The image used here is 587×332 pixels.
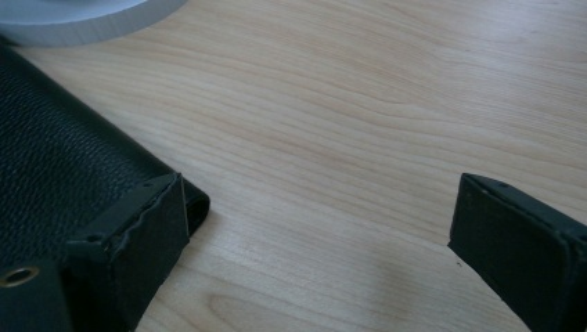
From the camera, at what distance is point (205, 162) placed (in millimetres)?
143

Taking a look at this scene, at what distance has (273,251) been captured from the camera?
0.122 m

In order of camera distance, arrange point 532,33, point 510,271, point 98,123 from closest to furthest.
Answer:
point 510,271
point 98,123
point 532,33

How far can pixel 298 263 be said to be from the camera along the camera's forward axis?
0.120 m

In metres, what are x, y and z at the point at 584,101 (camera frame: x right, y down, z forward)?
(0.167, -0.037, 0.172)

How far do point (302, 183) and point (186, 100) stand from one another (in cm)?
8.0

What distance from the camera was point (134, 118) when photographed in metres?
0.156

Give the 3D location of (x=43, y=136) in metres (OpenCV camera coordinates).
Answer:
(-0.104, -0.012, 0.124)

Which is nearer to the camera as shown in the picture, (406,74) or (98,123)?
(98,123)

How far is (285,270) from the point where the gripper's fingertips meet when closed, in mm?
37

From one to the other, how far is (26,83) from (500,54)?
0.266 metres

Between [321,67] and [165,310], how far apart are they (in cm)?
14.8

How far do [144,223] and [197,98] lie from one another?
0.110 m

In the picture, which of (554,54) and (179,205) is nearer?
(179,205)

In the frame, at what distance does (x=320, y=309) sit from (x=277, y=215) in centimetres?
4.1

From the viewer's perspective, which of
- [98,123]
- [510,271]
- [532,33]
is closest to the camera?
[510,271]

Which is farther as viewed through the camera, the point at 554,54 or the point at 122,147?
the point at 554,54

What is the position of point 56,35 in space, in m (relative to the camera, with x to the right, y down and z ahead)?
(-0.140, -0.077, 0.177)

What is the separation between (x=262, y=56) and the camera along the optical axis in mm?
185

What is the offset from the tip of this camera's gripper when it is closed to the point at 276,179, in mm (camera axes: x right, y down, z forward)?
(-17, 0, 28)

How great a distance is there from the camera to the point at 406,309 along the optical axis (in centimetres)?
11.3

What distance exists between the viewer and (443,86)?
17.5 centimetres

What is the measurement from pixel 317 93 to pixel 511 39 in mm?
144

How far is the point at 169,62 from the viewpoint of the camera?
0.587ft

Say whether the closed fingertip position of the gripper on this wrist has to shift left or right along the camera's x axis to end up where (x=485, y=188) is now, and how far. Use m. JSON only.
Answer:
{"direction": "right", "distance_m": 0.042}

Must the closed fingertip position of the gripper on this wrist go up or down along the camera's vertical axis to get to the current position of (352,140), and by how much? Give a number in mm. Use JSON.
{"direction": "up", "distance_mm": 19}

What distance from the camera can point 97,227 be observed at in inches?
2.44
